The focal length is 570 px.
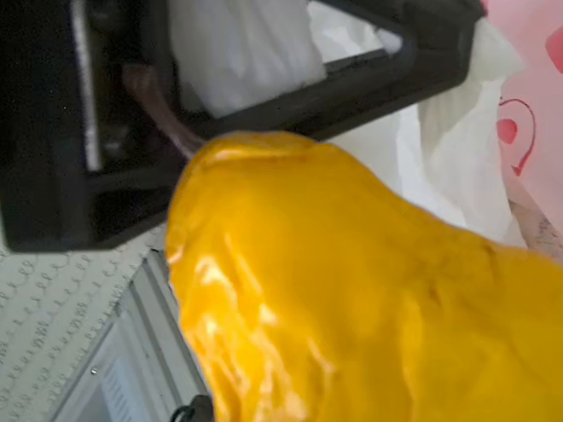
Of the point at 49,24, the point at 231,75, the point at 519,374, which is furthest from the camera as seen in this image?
the point at 231,75

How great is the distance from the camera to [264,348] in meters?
0.079

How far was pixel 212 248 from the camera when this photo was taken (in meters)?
0.086

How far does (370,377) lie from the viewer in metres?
0.073

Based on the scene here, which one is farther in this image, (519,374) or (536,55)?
(536,55)

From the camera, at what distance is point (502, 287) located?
0.243 ft

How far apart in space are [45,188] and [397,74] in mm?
63

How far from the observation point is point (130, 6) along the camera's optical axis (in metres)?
0.096

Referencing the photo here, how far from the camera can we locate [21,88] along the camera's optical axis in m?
0.095

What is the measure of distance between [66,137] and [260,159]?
3.1 centimetres

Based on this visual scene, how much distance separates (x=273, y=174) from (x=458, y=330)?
33 millimetres

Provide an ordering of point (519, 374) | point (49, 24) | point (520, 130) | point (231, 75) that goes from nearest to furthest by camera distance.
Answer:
point (519, 374), point (49, 24), point (231, 75), point (520, 130)

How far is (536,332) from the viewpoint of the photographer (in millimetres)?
70

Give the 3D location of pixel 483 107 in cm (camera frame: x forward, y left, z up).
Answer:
(11.8, -4.4, 2.1)

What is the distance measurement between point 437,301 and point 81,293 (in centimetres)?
72.1

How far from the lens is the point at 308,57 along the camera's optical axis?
0.110m

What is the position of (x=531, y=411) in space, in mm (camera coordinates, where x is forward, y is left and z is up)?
(68, -30, -22)

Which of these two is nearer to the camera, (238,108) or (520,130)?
(238,108)

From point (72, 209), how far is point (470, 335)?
6.7 cm

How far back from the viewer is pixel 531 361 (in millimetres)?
69

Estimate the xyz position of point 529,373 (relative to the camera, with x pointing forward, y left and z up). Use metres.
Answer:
(0.069, -0.030, -0.018)

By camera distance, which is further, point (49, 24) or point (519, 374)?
point (49, 24)
